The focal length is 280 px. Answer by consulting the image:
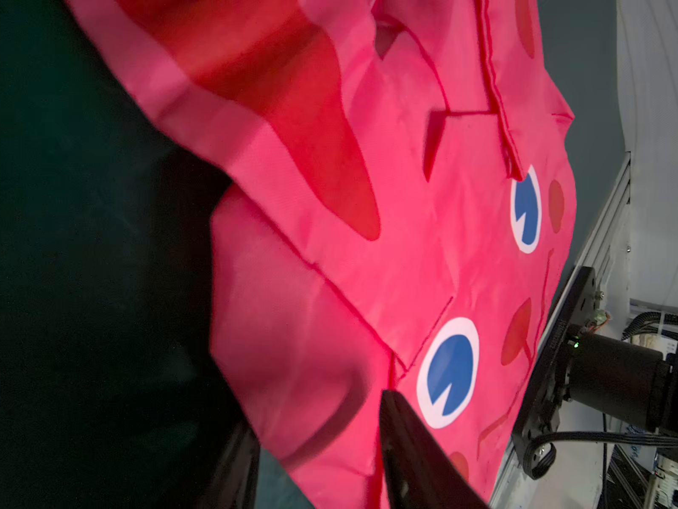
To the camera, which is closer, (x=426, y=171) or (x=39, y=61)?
(x=39, y=61)

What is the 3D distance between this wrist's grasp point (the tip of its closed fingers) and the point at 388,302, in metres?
0.040

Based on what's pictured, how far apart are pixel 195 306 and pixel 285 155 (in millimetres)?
45

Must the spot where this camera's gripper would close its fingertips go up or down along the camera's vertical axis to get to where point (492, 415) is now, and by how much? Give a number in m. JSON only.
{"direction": "down", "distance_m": 0.044}

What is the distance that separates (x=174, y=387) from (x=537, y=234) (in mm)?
212

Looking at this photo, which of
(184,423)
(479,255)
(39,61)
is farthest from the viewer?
(479,255)

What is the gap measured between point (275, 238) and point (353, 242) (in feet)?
0.079

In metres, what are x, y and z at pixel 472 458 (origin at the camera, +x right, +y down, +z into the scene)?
(0.076, 0.109, 0.170)

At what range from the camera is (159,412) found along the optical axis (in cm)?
7.3

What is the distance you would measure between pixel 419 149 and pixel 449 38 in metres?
0.041

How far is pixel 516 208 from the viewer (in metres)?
0.164

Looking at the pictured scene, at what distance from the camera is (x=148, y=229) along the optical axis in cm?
6.6

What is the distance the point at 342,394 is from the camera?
90 millimetres

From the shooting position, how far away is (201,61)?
0.183 feet

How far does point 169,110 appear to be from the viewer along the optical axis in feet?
0.180

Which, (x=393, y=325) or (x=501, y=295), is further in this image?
(x=501, y=295)

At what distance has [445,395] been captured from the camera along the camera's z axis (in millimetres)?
138

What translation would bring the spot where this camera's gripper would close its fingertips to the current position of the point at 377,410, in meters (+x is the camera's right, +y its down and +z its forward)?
(0.018, 0.000, 0.001)

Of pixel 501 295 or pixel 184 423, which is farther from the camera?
pixel 501 295

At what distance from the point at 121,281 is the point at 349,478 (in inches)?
3.51

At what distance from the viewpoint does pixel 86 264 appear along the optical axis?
59 mm

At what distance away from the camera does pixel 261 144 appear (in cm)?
6.1

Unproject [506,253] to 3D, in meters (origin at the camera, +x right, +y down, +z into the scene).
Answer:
(0.093, -0.001, 0.164)

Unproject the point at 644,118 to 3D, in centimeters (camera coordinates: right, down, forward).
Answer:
(37.8, -15.8, 37.2)

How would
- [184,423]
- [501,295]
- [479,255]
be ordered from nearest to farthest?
1. [184,423]
2. [479,255]
3. [501,295]

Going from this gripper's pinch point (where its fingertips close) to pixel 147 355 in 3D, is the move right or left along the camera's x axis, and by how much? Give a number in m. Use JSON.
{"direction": "left", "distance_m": 0.043}

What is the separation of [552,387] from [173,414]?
1.035 ft
